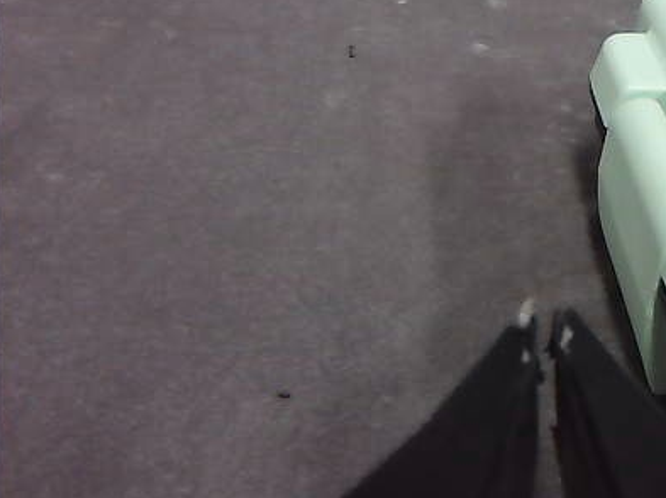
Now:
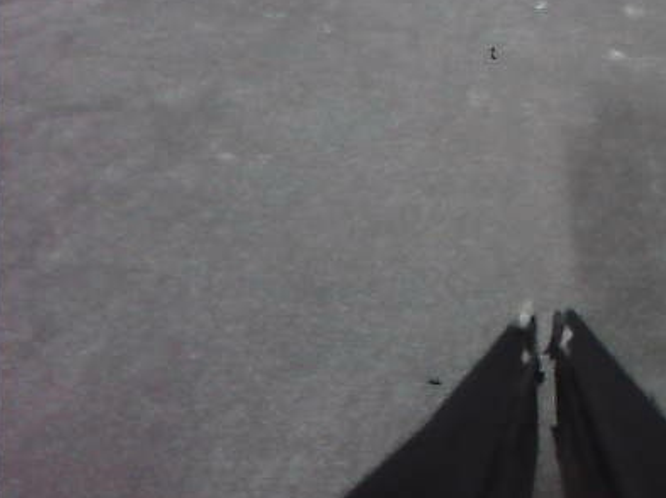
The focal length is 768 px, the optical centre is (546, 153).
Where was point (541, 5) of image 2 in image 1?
[403, 1]
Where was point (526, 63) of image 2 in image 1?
[386, 60]
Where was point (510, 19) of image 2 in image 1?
[370, 16]
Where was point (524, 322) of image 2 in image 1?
on the gripper
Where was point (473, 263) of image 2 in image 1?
[328, 268]
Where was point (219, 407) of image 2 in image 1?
[46, 444]
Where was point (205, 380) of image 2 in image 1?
[30, 417]
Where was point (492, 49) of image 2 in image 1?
[350, 48]
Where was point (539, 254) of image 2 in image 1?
[397, 254]
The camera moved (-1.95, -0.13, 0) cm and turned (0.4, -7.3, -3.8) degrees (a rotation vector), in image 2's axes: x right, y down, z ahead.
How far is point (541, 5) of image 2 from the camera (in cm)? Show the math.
Same point in image 1: (403, 1)
Lens distortion: small
Corrected for the turn = (403, 1) rotated by (-0.4, 7.3, 3.8) degrees = (512, 3)
Disparity in x = 512 − 541 = -29 px
Pixels from centre = 512 − 546 = -34 px
Depth = (focal length × move right − pixels from centre × move ahead) / disparity = (768 × (-1.95) − (-34) × 0) / (-29) = (-1497.6 − 0) / (-29) = -1497.6 / (-29) = 51.6 cm
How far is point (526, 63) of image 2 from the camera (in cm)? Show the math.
Same point in image 1: (386, 60)
Lens distortion: small
Corrected for the turn = (386, 60) rotated by (-0.4, 7.3, 3.8) degrees = (492, 60)
Disparity in x = 492 − 526 = -34 px
Pixels from centre = 492 − 546 = -54 px
Depth = (focal length × move right − pixels from centre × move ahead) / disparity = (768 × (-1.95) − (-54) × 0) / (-34) = (-1497.6 − 0) / (-34) = -1497.6 / (-34) = 44.0 cm
